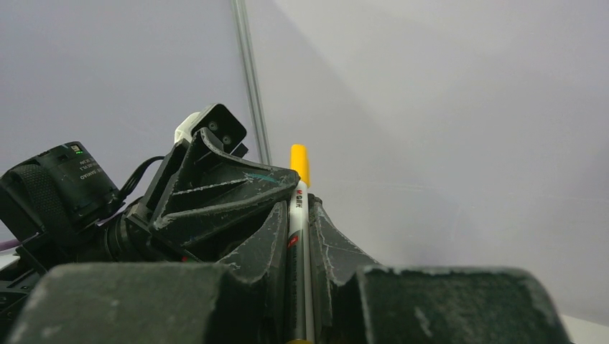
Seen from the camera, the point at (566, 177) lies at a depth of 55.6 centimetres.
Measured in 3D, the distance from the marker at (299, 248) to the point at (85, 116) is 70.7 centimetres.
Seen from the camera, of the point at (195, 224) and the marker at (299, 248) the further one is the point at (195, 224).
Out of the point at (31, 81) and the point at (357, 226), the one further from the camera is the point at (357, 226).
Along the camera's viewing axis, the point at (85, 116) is 64.2 centimetres out.
